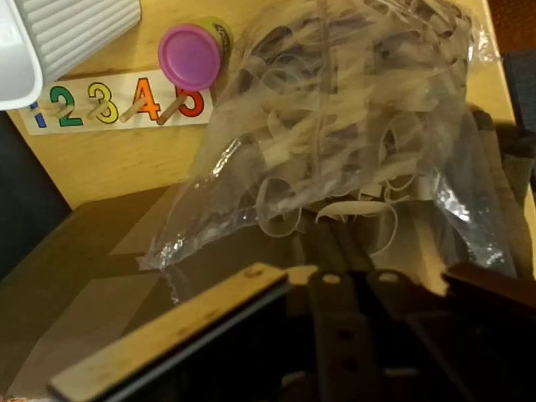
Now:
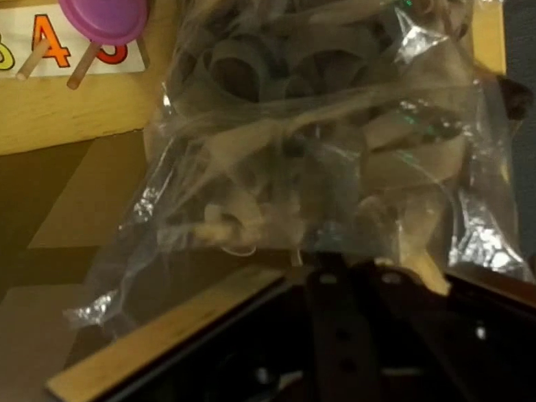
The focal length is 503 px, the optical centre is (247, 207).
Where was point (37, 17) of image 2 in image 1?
[140, 80]
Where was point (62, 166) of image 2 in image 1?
[142, 202]
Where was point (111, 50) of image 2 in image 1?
[191, 105]
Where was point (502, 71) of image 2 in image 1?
[510, 120]
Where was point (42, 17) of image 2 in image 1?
[144, 80]
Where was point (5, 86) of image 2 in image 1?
[108, 138]
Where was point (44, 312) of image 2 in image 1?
[117, 292]
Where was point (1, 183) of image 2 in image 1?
[92, 216]
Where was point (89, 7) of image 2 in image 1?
[179, 62]
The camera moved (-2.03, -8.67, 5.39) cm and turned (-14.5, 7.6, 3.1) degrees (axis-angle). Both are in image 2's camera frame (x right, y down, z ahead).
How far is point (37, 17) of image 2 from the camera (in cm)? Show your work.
Match in image 1: (140, 80)
Lens distortion: small
With the camera's turn undone = (140, 80) rotated by (14.5, -7.6, -3.1) degrees = (40, -68)
Parallax in y = -68 - 17 = -85 px
Pixels from centre = -68 - 207 = -275 px
Depth = (focal length * move down - pixels from centre * move ahead) / parallax = (503 * (-8.67) - (-275) * 5.39) / (-85) = (-4361.01 - (-1482.25)) / (-85) = -2878.76 / (-85) = 33.9 cm
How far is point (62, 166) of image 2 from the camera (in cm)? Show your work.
Match in image 1: (142, 202)
Lens distortion: small
With the camera's turn undone = (142, 202) rotated by (14.5, -7.6, -3.1) degrees = (61, 77)
Parallax in y = 77 - 166 = -89 px
Pixels from centre = 77 - 207 = -130 px
Depth = (focal length * move down - pixels from centre * move ahead) / parallax = (503 * (-8.67) - (-130) * 5.39) / (-89) = (-4361.01 - (-700.7)) / (-89) = -3660.31 / (-89) = 41.1 cm
